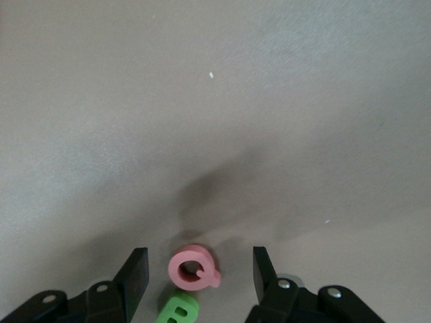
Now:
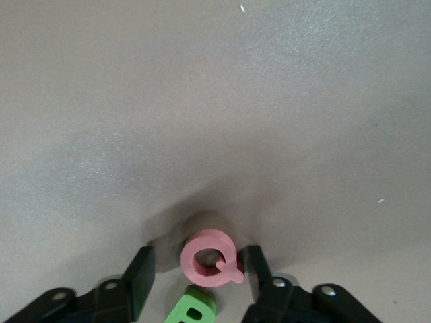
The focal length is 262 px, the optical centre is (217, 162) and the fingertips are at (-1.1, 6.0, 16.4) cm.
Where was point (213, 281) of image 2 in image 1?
[195, 286]
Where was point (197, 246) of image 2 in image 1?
[182, 258]
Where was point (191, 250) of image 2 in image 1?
[177, 261]
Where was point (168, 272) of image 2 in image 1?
[158, 278]
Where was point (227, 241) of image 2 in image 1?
[206, 255]
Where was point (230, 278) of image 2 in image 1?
[208, 284]
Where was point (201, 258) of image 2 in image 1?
[185, 267]
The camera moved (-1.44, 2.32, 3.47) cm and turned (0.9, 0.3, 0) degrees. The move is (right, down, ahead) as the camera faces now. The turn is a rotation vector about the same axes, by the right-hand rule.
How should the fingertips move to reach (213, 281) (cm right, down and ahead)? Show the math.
Match in image 1: (195, 286)
Lens distortion: small
With the camera's turn undone = (195, 286) rotated by (-0.9, -0.3, 0) degrees = (193, 291)
Disparity in x = 193 − 213 = -20 px
Pixels from centre = 193 − 217 = -24 px
Depth = (focal length × move right − pixels from centre × move ahead) ÷ disparity = (262 × (-1.44) − (-24) × 3.47) ÷ (-20) = (-377.28 − (-83.28)) ÷ (-20) = -294 ÷ (-20) = 14.7 cm
Right of the camera = (x − centre x) × depth ÷ focal length = (213 − 217) × 14.7 ÷ 262 = -0.2 cm
Down from the camera = (y − centre y) × depth ÷ focal length = (281 − 162) × 14.7 ÷ 262 = 6.7 cm
From the fingertips = (right, down, depth) − fingertips = (-0.2, 6.7, 14.7) − (-1.1, 6.0, 16.4) = (0.9, 0.7, -1.7) cm
Between the fingers? yes
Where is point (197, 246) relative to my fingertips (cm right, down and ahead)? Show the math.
Match in image 1: (182, 258)
Lens distortion: small
With the camera's turn undone = (182, 258) rotated by (-0.9, -0.3, 0) degrees = (180, 263)
Disparity in x = 180 − 197 = -17 px
Pixels from centre = 180 − 217 = -37 px
Depth = (focal length × move right − pixels from centre × move ahead) ÷ disparity = (262 × (-1.44) − (-37) × 3.47) ÷ (-17) = (-377.28 − (-128.39)) ÷ (-17) = -248.89 ÷ (-17) = 14.6 cm
Right of the camera = (x − centre x) × depth ÷ focal length = (197 − 217) × 14.6 ÷ 262 = -1.1 cm
Down from the camera = (y − centre y) × depth ÷ focal length = (246 − 162) × 14.6 ÷ 262 = 4.7 cm
From the fingertips = (right, down, depth) − fingertips = (-1.1, 4.7, 14.6) − (-1.1, 6.0, 16.4) = (0.0, -1.3, -1.8) cm
Between the fingers? maybe
